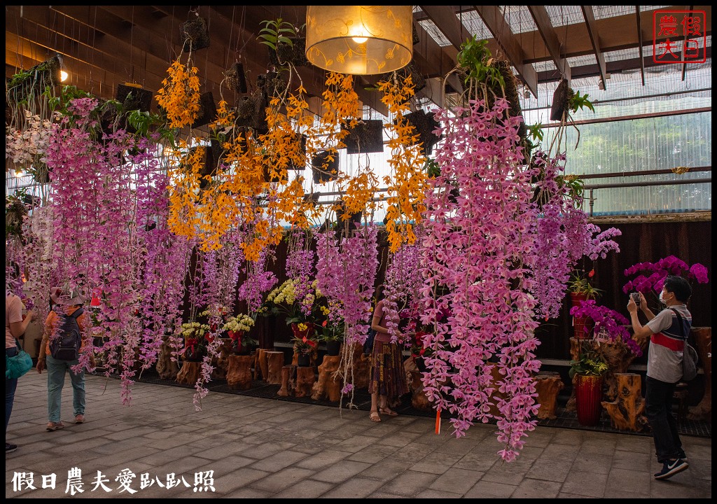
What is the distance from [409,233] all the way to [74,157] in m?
2.61

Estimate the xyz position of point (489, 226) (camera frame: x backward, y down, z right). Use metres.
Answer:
(-2.32, -0.11, 0.59)

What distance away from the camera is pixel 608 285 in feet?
19.2

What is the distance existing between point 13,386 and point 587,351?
5.04 metres

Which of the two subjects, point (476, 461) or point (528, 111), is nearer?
point (476, 461)

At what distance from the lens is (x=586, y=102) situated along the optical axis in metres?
3.77

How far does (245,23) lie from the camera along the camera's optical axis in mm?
4492

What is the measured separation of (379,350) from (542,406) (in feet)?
5.50

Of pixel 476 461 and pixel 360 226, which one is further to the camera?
pixel 360 226

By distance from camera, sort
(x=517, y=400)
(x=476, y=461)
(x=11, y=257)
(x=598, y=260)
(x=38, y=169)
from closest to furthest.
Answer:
(x=517, y=400) → (x=476, y=461) → (x=38, y=169) → (x=598, y=260) → (x=11, y=257)

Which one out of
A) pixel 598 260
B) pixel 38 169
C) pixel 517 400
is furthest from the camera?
pixel 598 260

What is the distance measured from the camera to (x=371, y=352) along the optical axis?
18.8ft

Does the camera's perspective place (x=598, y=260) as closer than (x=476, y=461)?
No

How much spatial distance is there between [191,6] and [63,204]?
6.35 feet

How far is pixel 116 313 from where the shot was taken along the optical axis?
12.8 ft

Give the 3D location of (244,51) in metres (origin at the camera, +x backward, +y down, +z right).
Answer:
(-5.17, -2.00, -1.14)

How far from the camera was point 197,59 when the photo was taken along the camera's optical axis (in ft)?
17.6

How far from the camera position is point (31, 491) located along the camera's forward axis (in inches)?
127

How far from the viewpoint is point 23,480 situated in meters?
3.40

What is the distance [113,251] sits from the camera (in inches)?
156

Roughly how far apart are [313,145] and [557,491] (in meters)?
2.78

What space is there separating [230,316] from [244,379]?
1.01m

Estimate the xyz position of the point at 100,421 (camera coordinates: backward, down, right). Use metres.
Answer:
(-5.09, 1.66, -2.53)
